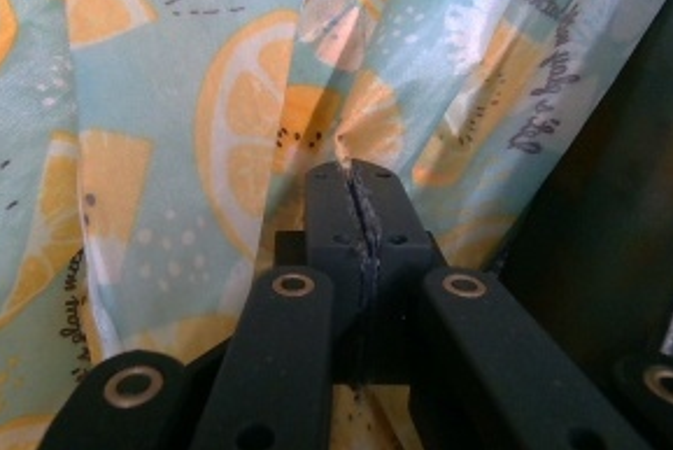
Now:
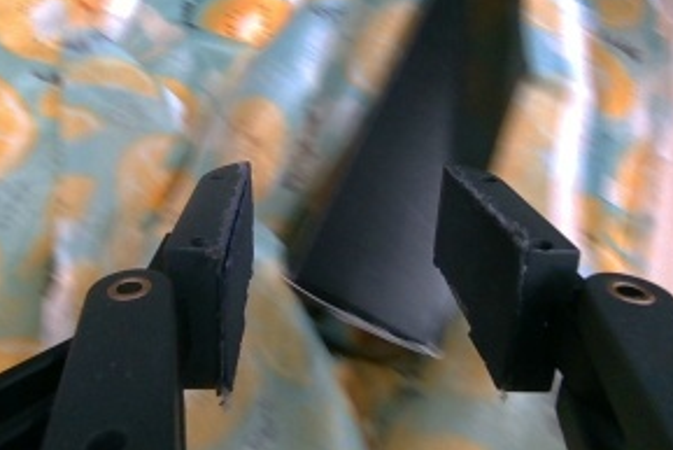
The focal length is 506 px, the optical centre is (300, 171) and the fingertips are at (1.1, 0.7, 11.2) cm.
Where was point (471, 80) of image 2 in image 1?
out of view
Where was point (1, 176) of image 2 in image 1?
out of view
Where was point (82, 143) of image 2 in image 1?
[115, 54]
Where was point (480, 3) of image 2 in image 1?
out of view
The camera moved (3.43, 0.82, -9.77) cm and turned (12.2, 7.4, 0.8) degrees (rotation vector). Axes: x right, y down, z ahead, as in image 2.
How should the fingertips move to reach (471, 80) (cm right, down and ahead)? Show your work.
In image 1: out of view, so can't triangulate
Depth by eye ≈ 20.7 cm
Right of the camera = (x - centre x) · depth / focal length = (471 - 300) · 20.7 / 506 = 7.0 cm
Down from the camera = (y - centre y) · depth / focal length = (80 - 171) · 20.7 / 506 = -3.7 cm
Offset = (right, down, depth) - fingertips = (7.0, -3.7, 20.7) - (1.1, 0.7, 11.2) = (5.9, -4.4, 9.5) cm
Between the fingers? no
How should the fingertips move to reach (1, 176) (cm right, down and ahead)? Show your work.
In image 1: out of view, so can't triangulate
Depth by eye ≈ 17.1 cm
Right of the camera = (x - centre x) · depth / focal length = (1 - 300) · 17.1 / 506 = -10.1 cm
Down from the camera = (y - centre y) · depth / focal length = (176 - 171) · 17.1 / 506 = 0.2 cm
Offset = (right, down, depth) - fingertips = (-10.1, 0.2, 17.1) - (1.1, 0.7, 11.2) = (-11.2, -0.5, 5.9) cm
Between the fingers? no
